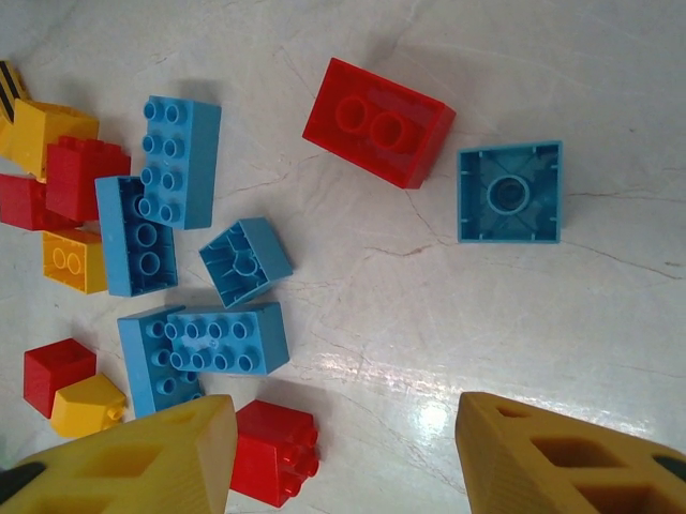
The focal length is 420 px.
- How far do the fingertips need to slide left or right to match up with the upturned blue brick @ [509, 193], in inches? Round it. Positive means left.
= -2
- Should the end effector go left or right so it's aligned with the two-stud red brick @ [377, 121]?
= right
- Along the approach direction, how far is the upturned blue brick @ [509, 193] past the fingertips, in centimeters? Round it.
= 7
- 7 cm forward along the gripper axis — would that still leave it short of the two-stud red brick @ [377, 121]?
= yes
